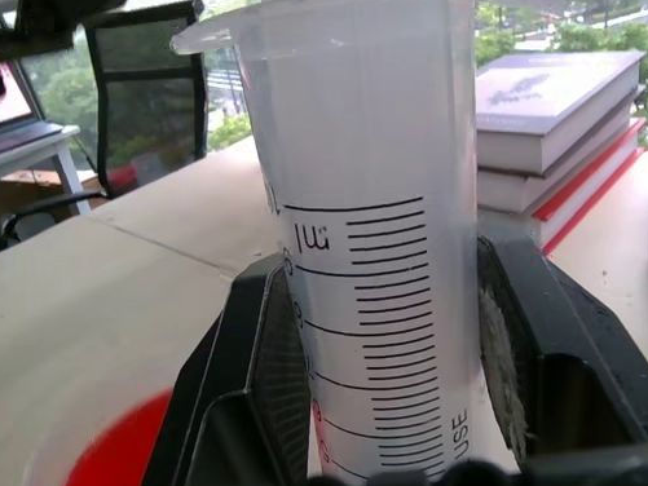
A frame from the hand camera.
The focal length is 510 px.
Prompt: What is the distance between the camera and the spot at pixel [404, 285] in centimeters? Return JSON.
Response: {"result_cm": 7.8}

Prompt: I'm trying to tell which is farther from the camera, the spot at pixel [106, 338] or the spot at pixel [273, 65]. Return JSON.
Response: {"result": "spot at pixel [106, 338]"}

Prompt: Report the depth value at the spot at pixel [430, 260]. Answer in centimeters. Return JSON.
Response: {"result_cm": 7.7}

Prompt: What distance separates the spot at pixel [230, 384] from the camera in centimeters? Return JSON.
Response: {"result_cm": 6.3}

